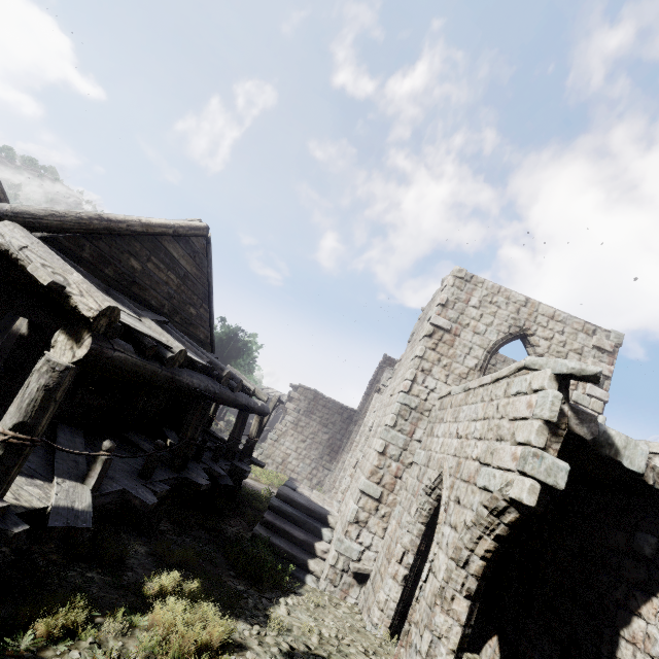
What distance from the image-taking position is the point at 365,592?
8.91m

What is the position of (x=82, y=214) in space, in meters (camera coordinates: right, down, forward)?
(-4.71, -2.19, 6.30)

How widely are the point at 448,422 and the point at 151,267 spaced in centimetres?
866

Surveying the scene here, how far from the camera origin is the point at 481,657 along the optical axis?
27.5 feet

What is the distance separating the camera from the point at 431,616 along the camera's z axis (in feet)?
16.6

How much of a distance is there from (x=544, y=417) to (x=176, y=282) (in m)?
9.28

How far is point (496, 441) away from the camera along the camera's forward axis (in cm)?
572

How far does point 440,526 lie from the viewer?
6.21m

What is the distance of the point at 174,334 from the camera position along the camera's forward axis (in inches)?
344

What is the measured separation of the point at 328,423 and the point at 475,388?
58.0 feet

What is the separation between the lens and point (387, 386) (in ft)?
52.0

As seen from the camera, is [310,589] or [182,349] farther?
[310,589]

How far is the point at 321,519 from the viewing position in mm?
11492

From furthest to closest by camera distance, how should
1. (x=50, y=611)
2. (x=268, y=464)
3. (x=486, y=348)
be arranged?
(x=268, y=464)
(x=486, y=348)
(x=50, y=611)

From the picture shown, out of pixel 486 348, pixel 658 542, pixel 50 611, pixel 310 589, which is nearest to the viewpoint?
pixel 50 611

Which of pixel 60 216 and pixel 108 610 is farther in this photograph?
pixel 60 216

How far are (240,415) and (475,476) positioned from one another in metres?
8.79

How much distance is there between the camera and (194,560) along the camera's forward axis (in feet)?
22.3

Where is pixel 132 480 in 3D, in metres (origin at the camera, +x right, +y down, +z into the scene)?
(-3.81, 2.91, 6.36)

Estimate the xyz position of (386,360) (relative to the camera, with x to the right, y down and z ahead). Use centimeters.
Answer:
(421, 231, 2427)

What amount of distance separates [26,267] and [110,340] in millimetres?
1493

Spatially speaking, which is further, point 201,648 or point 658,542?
point 658,542

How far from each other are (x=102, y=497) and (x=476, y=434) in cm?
686
